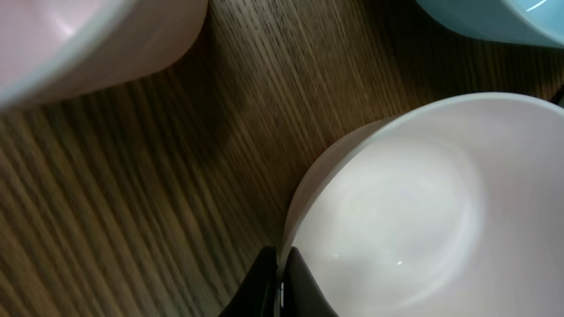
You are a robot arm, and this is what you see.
The distance between the lens and the surface at (508, 179) is 11.2 centimeters.
Of the surface at (190, 230) and the surface at (511, 109), the one farther from the camera is the surface at (190, 230).
The distance between the lens and the surface at (302, 42) is 11.1 centimeters.
The estimated distance from the surface at (77, 106) to the surface at (508, 179) is 16.8 centimeters.
From the lens, the surface at (292, 106) is about 11.7 centimeters away.
From the lens, the surface at (77, 289) is about 12.2 centimeters away.
From the lens, the surface at (77, 106) is about 10.5 centimeters away.
